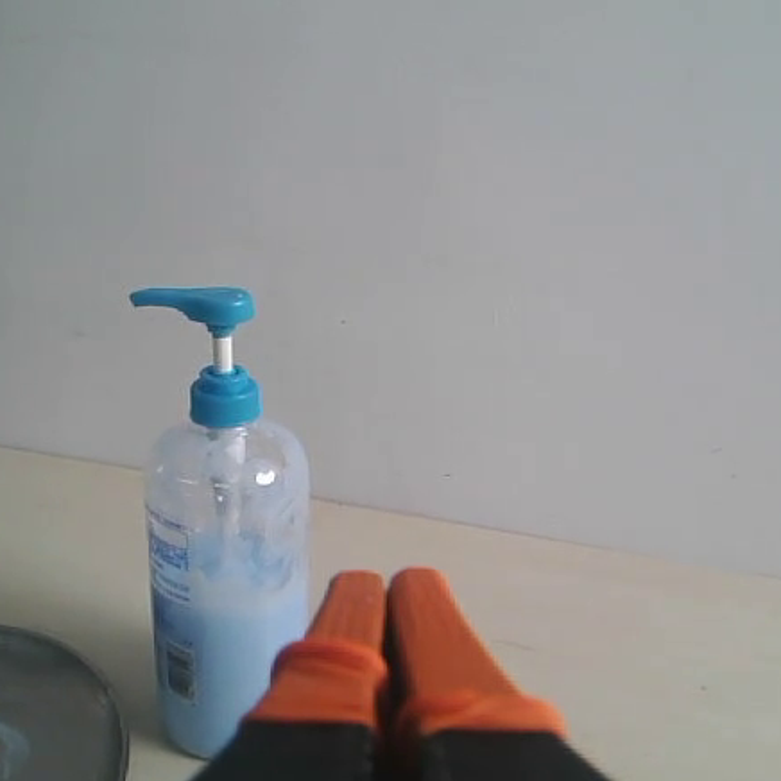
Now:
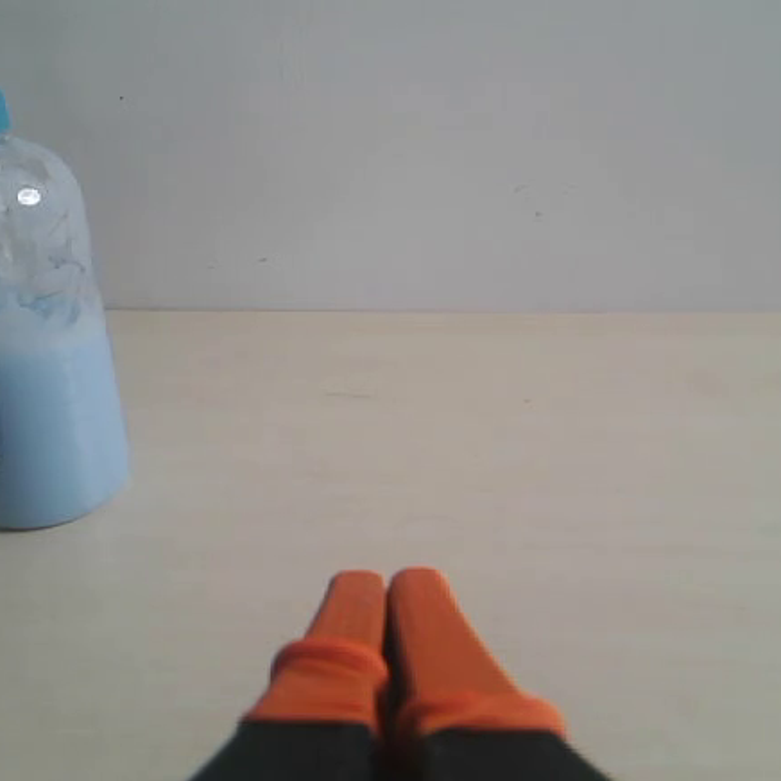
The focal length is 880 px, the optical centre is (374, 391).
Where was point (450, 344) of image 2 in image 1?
[625, 596]
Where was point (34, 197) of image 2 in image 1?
[270, 478]
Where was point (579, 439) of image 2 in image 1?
[755, 750]
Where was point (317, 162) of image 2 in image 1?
[515, 399]
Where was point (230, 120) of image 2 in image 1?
[438, 354]
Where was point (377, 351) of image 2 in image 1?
[549, 592]
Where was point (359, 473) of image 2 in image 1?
hidden
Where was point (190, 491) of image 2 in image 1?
hidden
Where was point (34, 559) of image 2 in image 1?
out of view
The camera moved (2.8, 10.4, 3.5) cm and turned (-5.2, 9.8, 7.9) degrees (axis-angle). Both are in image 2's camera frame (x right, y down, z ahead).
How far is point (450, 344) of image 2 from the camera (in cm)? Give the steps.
Same point in image 1: (625, 596)
Lens distortion: small
Corrected for the turn = (625, 596) rotated by (5.2, -9.8, -7.9) degrees = (485, 483)
Disparity in y = 483 - 344 = 139 px
Pixels from centre = 483 - 391 = 92 px
Depth = (focal length * move down - pixels from centre * move ahead) / disparity = (880 * 10.4 - 92 * 3.5) / 139 = (9152 - 322) / 139 = 8830 / 139 = 63.5 cm
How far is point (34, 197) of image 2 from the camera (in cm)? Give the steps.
Same point in image 1: (270, 478)
Lens distortion: small
Corrected for the turn = (270, 478) rotated by (5.2, -9.8, -7.9) degrees = (122, 424)
Disparity in y = 424 - 197 = 227 px
Pixels from centre = 424 - 391 = 33 px
Depth = (focal length * move down - pixels from centre * move ahead) / disparity = (880 * 10.4 - 33 * 3.5) / 227 = (9152 - 115.5) / 227 = 9036.5 / 227 = 39.8 cm
